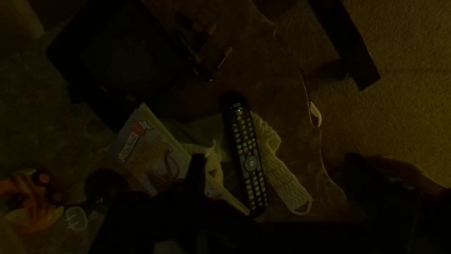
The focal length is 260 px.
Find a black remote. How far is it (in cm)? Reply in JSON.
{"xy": [237, 117], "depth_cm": 38.9}
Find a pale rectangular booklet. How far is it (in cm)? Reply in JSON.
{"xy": [152, 156], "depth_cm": 41.1}
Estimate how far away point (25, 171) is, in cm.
49.1
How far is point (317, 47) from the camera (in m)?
0.905
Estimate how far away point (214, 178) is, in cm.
38.7
